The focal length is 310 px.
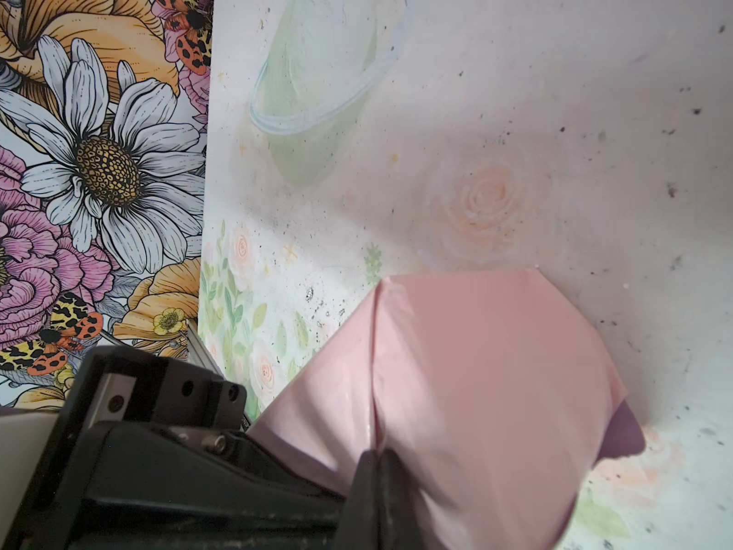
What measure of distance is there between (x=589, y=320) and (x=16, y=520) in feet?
0.795

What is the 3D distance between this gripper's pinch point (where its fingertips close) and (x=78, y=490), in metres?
0.091

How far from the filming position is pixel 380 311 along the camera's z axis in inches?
3.81

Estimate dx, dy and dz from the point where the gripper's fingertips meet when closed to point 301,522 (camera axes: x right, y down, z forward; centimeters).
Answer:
(-2.3, 1.8, 0.3)

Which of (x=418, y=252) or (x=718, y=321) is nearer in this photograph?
(x=718, y=321)

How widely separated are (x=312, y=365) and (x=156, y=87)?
2.071ft

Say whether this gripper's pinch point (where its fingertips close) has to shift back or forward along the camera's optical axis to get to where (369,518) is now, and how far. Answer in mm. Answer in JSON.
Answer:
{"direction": "back", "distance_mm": 27}

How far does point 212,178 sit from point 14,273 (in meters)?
0.328

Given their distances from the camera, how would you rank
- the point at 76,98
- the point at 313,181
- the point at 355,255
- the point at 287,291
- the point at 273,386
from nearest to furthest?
1. the point at 355,255
2. the point at 313,181
3. the point at 287,291
4. the point at 273,386
5. the point at 76,98

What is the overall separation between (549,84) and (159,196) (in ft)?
2.115

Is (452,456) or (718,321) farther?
(718,321)

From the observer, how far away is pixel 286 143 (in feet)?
1.223

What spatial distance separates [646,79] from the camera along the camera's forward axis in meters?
0.143

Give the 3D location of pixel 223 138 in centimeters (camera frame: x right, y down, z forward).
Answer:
(-22.5, -20.0, 50.5)

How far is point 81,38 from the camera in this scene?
47.8 cm

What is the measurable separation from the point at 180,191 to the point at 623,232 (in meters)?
0.683

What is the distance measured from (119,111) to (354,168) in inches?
18.84

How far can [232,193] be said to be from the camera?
490 mm

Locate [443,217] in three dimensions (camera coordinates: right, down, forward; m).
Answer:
(0.056, -0.038, 0.223)

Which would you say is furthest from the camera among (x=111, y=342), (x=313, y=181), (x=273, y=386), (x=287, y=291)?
(x=111, y=342)

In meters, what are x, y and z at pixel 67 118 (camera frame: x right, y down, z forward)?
(-0.446, -0.219, 0.491)

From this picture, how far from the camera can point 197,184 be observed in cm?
62.8

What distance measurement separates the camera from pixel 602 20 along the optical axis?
155 mm

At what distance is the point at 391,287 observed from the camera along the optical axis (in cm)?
9.9

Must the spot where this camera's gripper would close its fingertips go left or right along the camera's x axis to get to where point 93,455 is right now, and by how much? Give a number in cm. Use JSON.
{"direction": "left", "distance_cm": 8.9}

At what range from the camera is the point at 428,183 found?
0.232 meters
